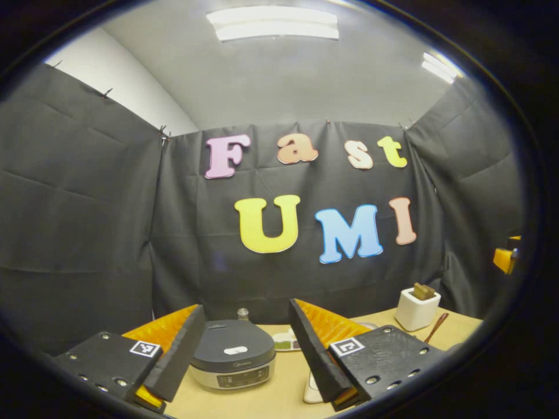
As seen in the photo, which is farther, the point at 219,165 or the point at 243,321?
the point at 219,165

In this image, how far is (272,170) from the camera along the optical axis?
41.74 inches

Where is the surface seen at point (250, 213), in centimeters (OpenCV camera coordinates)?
(-15.5, 2.7, 97.7)

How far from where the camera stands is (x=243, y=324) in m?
0.472

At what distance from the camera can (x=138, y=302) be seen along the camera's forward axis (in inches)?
26.71

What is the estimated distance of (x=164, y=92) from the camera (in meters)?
1.703

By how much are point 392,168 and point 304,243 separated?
31.91 inches

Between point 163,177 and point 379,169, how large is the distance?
4.638ft

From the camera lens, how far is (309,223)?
954mm

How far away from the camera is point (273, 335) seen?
1.899 feet

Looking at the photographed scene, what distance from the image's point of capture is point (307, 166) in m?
1.060

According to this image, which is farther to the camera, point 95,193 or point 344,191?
point 344,191

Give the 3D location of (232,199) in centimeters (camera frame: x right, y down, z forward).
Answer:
(-25.9, -6.5, 100.9)

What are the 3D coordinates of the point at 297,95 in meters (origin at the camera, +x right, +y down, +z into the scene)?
(0.338, -1.784, 2.132)

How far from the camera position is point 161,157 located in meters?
1.110

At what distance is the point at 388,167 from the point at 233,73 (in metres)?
2.206

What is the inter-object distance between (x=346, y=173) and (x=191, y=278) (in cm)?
111.1

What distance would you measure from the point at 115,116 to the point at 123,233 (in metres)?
0.839

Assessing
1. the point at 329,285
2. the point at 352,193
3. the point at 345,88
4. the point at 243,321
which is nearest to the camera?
the point at 243,321

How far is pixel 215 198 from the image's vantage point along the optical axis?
101.2cm

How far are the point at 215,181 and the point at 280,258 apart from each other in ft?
2.047

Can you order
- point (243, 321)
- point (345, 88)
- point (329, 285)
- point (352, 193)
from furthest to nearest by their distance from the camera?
point (345, 88) → point (352, 193) → point (329, 285) → point (243, 321)
